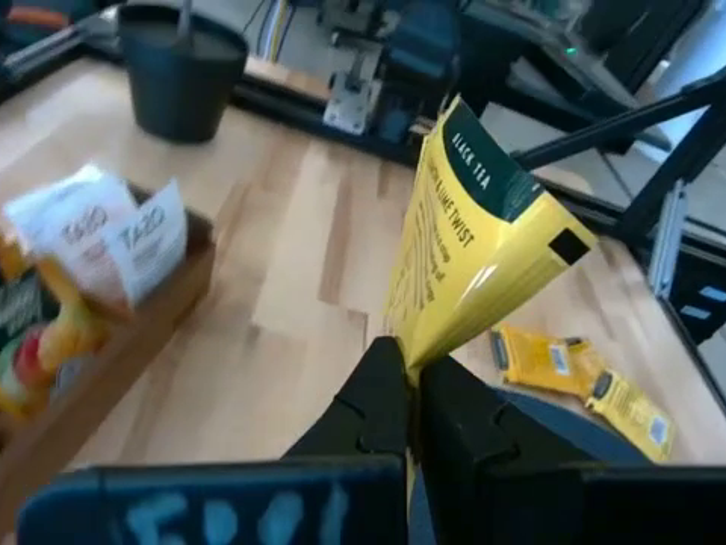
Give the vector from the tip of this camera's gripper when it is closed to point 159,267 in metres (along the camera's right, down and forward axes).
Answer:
(-0.132, -0.023, 0.183)

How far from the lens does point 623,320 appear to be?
20.71 inches

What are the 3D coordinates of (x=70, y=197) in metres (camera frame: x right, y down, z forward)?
(-0.165, -0.042, 0.277)

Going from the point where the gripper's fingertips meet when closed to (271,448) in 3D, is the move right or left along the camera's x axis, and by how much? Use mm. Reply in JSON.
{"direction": "left", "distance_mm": 66}

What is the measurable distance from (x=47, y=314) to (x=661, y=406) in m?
0.483

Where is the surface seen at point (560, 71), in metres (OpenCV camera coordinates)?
(0.379, -0.385, 0.933)

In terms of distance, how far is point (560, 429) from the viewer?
37.3 centimetres

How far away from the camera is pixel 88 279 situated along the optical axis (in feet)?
0.882

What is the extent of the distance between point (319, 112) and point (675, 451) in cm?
51.7

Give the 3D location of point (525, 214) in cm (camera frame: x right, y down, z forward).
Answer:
(2.5, -0.9, 7.6)

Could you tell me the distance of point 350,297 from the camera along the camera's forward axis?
0.409m

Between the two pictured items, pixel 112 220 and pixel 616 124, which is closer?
pixel 112 220

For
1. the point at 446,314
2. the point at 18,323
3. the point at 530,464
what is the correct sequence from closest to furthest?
the point at 530,464 < the point at 446,314 < the point at 18,323

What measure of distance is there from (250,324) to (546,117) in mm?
783

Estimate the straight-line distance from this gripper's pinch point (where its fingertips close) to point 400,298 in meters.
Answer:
0.015

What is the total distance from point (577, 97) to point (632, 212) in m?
0.340

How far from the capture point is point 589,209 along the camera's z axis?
0.681m

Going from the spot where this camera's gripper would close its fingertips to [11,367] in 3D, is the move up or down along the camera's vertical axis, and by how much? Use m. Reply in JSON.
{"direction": "down", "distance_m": 0.024}

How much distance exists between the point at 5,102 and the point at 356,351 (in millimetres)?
394

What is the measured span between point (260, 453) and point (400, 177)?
0.395 metres

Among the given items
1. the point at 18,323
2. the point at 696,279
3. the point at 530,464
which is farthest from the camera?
the point at 696,279

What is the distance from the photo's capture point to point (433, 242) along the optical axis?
3.87 inches

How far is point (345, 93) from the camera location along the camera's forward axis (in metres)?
0.606

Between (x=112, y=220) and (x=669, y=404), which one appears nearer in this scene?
(x=112, y=220)

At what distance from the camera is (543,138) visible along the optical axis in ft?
3.125

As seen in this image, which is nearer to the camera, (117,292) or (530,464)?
(530,464)

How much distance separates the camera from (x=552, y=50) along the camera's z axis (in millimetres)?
976
